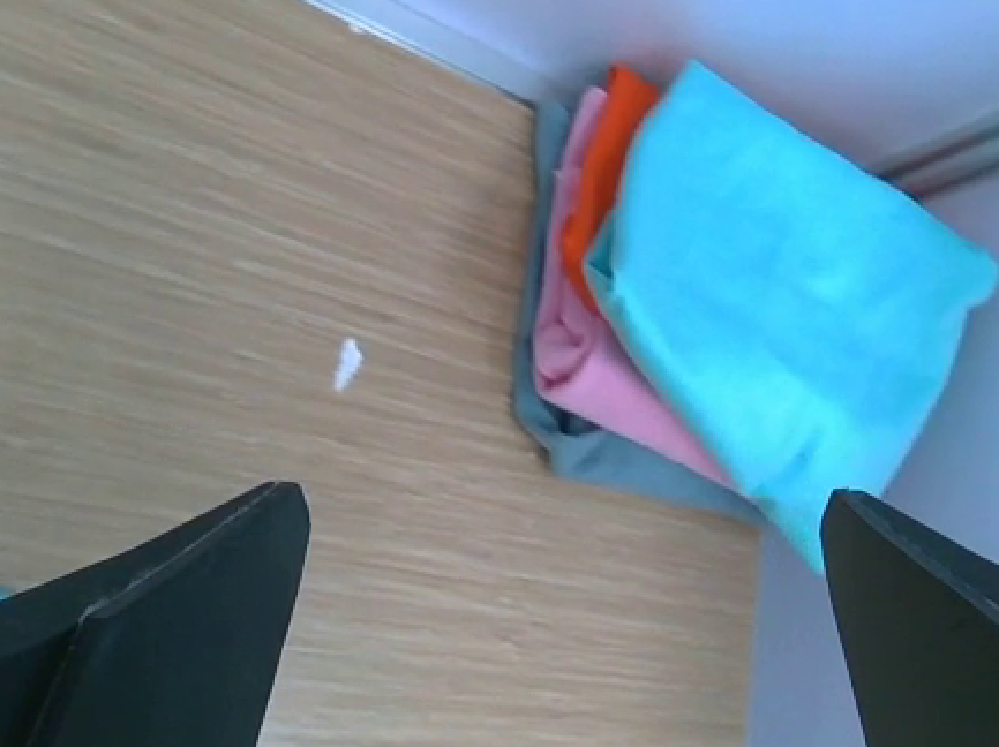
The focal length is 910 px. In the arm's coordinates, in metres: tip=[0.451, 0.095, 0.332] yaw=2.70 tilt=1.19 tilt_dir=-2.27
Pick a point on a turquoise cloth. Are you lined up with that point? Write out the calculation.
Turquoise cloth: at (783, 291)
Spot straight below the gripper: (187, 572)
Offset right in the picture ~ 0.269 m
Offset up in the picture ~ 0.156 m
Picture right, in the arm's axes = (cos(yaw), sin(yaw)) = (cos(2.70), sin(2.70)) = (-0.904, 0.427)
Picture up, in the arm's axes = (-sin(yaw), cos(yaw)) = (-0.427, -0.904)
Move = offset right * picture right + offset up * picture up = 0.269 * (-0.904, 0.427) + 0.156 * (-0.427, -0.904) = (-0.310, -0.026) m
Target = tip + move = (0.451, 0.095) + (-0.310, -0.026) = (0.141, 0.069) m
Distance to move = sqrt((-0.310)**2 + (-0.026)**2) = 0.311 m
Lined up (within 0.02 m)? 0.311 >= 0.02, so no
